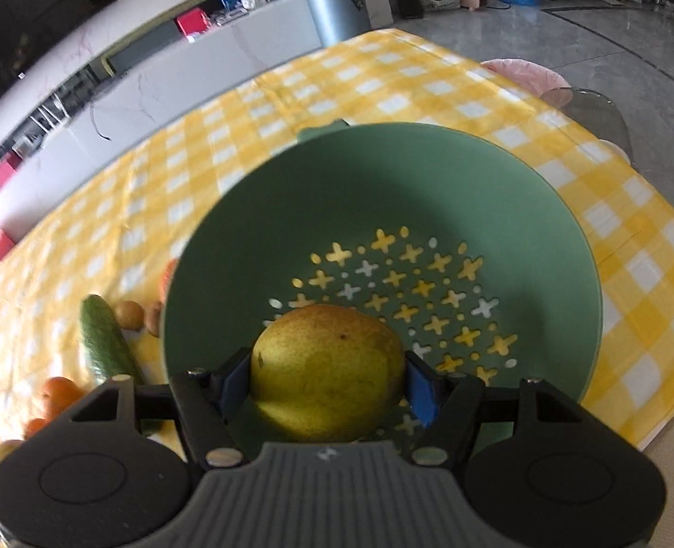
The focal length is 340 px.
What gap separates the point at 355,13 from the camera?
1.169 metres

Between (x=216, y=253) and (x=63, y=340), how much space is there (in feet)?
0.831

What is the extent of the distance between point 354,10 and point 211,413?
1.563 m

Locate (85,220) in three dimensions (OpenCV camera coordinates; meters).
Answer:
(-0.345, -0.074, 0.389)

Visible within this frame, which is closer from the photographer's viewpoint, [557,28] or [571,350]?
[571,350]

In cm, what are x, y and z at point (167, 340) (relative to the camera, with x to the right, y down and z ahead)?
(-7.8, 3.0, 14.6)

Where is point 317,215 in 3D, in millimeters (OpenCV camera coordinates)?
(-12, -36, 216)

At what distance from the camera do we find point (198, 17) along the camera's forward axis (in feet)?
4.007

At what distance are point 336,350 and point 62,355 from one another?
32.3cm

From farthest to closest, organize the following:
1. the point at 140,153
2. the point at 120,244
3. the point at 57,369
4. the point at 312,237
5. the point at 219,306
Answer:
the point at 140,153 > the point at 120,244 > the point at 57,369 > the point at 312,237 > the point at 219,306

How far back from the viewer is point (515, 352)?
17.1cm

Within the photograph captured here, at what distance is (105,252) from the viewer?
332 millimetres

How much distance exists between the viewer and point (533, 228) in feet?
0.523

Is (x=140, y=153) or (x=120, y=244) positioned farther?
(x=140, y=153)

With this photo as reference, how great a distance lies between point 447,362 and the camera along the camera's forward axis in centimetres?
18.9

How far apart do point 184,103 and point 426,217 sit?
63.39 inches

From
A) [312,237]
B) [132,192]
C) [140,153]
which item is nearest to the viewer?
[312,237]

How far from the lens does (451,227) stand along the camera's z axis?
212 mm

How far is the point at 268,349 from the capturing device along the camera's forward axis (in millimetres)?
117

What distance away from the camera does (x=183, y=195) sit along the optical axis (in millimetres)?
341

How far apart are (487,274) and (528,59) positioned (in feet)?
4.675

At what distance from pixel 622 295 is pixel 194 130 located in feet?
1.643

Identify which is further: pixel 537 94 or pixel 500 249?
pixel 537 94
